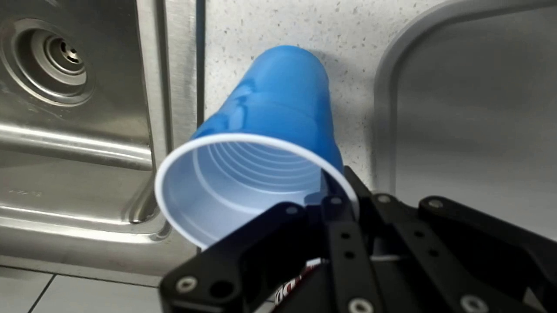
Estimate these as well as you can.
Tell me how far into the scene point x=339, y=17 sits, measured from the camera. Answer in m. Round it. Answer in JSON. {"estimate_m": 0.23}
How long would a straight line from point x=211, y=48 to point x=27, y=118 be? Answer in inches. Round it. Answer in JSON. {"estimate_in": 14}
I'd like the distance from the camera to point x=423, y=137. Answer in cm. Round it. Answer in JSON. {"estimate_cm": 28}
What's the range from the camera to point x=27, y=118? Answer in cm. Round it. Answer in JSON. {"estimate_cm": 44}
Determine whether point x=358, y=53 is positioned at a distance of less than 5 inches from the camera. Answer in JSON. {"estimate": false}
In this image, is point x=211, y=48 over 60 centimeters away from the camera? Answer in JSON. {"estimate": false}
